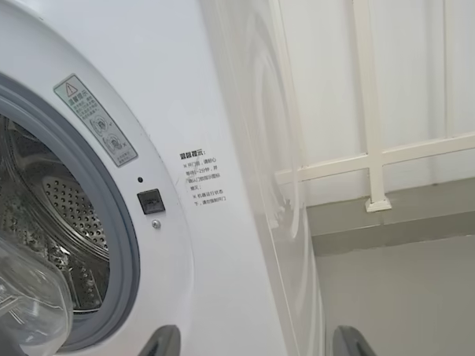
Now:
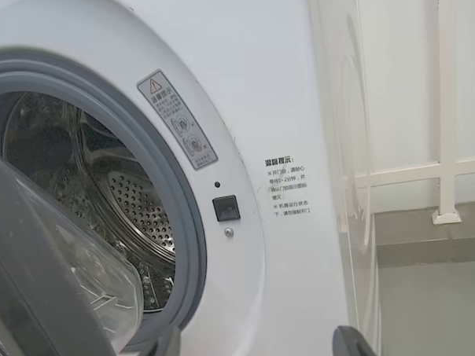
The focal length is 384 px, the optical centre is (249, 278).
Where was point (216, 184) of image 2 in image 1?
[139, 179]
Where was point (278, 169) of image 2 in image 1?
[192, 161]
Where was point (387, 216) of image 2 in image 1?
[323, 208]
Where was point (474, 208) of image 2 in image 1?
[403, 195]
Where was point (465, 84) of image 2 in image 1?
[386, 79]
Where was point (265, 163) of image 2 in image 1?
[180, 157]
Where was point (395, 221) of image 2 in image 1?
[330, 211]
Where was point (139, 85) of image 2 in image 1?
[56, 89]
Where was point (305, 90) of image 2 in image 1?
[208, 88]
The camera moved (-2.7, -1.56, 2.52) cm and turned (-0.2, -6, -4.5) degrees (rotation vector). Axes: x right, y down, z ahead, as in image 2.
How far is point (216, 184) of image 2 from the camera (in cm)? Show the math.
In image 1: (139, 179)
Lens distortion: small
Without the rotation = (139, 179) rotated by (0.2, 6, 4.5) degrees = (189, 173)
Disparity in x = 189 - 216 = -27 px
Pixels from centre = 189 - 249 = -60 px
Depth = (focal length · move right - pixels from centre · move ahead) / disparity = (384 · (-2.7) - (-60) · 2.52) / (-27) = (-1036.8 - (-151.2)) / (-27) = -885.6 / (-27) = 32.8 cm
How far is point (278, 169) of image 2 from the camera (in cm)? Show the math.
In image 1: (192, 161)
Lens distortion: small
Without the rotation = (192, 161) rotated by (0.2, 6, 4.5) degrees = (242, 158)
Disparity in x = 242 - 278 = -36 px
Pixels from centre = 242 - 249 = -7 px
Depth = (focal length · move right - pixels from centre · move ahead) / disparity = (384 · (-2.7) - (-7) · 2.52) / (-36) = (-1036.8 - (-17.64)) / (-36) = -1019.16 / (-36) = 28.3 cm
